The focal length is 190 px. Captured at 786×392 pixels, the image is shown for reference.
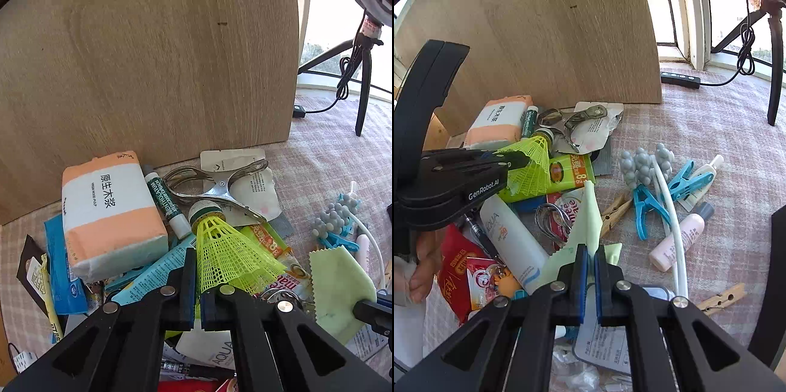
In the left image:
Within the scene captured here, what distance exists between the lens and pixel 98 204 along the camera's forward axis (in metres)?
0.13

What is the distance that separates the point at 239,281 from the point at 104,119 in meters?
0.18

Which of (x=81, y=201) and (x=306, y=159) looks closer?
(x=81, y=201)

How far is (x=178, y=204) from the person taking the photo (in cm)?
17.2

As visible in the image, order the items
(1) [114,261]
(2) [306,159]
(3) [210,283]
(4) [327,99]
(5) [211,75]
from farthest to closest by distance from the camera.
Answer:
(4) [327,99] → (2) [306,159] → (5) [211,75] → (1) [114,261] → (3) [210,283]

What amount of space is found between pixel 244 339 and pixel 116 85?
0.619ft

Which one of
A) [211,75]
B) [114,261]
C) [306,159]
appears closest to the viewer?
[114,261]

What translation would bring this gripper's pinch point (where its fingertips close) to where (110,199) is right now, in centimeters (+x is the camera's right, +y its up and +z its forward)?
(-6.8, 3.8, 0.7)

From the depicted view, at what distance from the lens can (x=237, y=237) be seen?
4.68 inches

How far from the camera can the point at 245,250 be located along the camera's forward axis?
4.32 inches

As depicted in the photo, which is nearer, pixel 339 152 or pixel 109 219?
pixel 109 219

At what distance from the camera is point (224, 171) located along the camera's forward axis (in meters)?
0.17

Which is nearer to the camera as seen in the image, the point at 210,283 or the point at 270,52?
the point at 210,283

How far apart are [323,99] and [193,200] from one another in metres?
0.33

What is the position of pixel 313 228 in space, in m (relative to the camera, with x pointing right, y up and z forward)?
(0.115, -0.030, 0.154)

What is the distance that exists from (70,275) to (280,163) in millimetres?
271

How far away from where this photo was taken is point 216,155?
0.21 meters

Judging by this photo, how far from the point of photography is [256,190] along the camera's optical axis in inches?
6.80

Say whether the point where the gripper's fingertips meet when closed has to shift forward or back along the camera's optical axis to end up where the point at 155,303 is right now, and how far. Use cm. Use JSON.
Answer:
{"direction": "back", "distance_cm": 6.2}

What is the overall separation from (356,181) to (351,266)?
0.16m

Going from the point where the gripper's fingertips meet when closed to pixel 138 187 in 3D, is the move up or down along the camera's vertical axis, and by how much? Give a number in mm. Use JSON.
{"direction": "up", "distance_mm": 48}

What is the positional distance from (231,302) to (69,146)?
20.5 centimetres

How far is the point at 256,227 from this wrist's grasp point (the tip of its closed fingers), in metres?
0.06

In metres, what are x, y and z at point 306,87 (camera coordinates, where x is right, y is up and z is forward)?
(0.218, 0.219, 0.274)

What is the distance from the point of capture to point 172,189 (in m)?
0.18

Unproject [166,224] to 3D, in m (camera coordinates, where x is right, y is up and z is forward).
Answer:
(-0.027, -0.026, 0.168)

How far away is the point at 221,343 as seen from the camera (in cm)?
9.6
